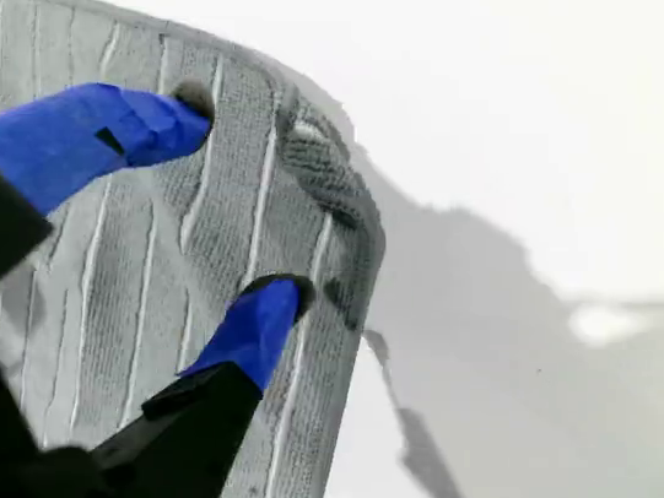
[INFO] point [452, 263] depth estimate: 14.7 cm
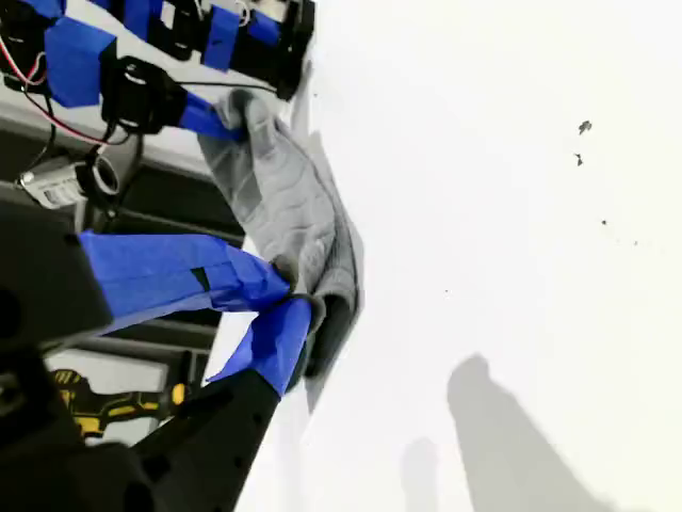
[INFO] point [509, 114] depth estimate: 15.8 cm
